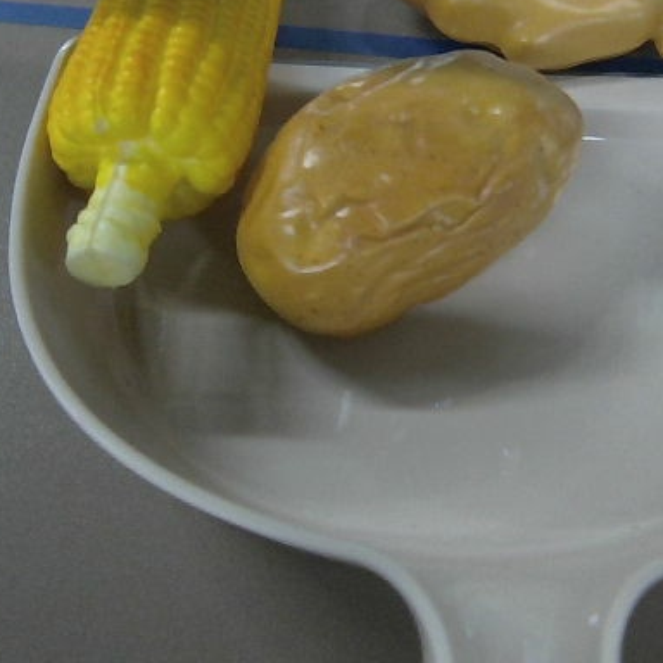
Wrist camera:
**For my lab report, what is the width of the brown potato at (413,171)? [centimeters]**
about 5.9 cm

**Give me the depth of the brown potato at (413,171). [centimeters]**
about 19.1 cm

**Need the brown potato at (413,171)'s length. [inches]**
about 3.6 in

